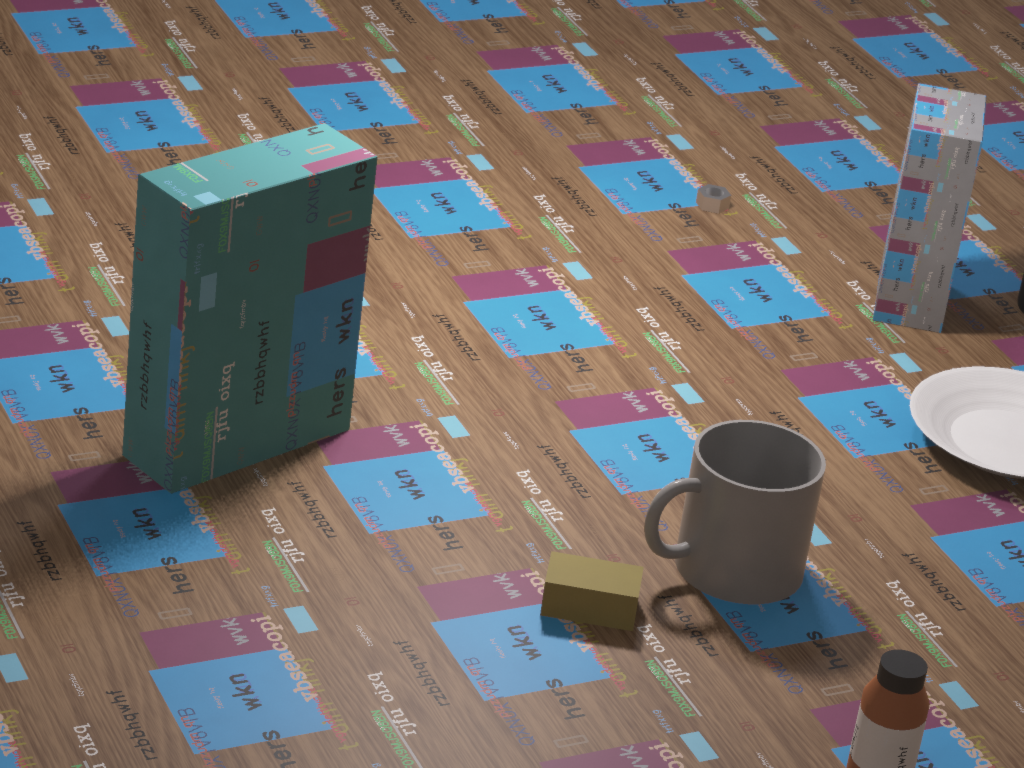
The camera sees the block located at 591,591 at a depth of 1.99 metres.
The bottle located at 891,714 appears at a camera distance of 1.85 metres.
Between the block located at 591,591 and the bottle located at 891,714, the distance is 0.24 metres.
